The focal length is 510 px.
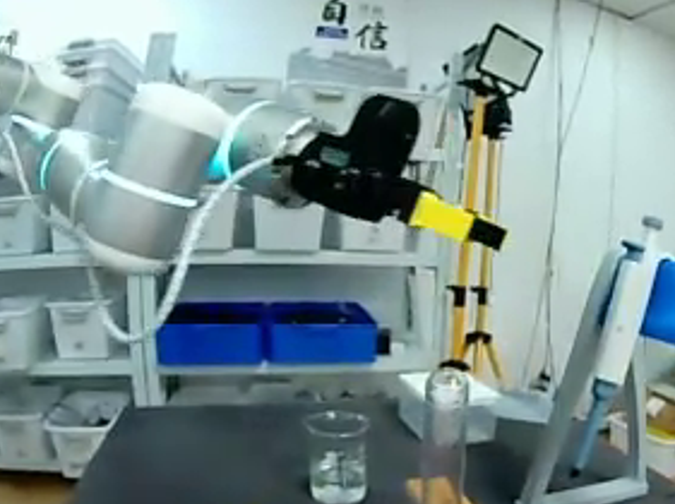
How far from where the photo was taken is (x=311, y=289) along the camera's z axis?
2.469 m

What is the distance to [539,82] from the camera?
2.602 metres

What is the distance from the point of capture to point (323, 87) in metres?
1.909

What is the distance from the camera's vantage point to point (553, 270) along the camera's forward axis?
8.660 ft

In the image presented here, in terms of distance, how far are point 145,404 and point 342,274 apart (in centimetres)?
112.3

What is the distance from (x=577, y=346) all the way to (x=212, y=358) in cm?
160.2

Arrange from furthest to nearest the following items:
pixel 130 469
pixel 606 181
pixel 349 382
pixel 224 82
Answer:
pixel 606 181, pixel 349 382, pixel 224 82, pixel 130 469

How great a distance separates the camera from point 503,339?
101.99 inches

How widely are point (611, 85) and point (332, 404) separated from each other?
282.4 centimetres

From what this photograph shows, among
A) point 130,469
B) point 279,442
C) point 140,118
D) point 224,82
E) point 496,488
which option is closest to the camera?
point 140,118

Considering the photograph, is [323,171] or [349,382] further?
[349,382]

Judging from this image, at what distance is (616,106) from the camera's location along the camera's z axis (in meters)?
2.686

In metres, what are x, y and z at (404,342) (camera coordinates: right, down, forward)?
(0.301, 0.404, 2.242)

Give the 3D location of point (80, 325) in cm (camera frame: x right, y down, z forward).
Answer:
(-103.1, 23.6, 181.6)

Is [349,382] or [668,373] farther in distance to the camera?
[668,373]

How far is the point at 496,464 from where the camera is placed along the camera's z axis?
1.809ft

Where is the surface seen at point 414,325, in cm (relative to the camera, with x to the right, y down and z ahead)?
(37.0, 35.2, 240.8)

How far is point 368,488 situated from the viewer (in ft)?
1.650

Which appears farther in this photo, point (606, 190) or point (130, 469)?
point (606, 190)

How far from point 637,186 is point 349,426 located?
9.611 ft

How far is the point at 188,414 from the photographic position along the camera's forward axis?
73.7 cm

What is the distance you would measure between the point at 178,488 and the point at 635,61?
132.67 inches

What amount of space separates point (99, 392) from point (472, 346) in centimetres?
169.2
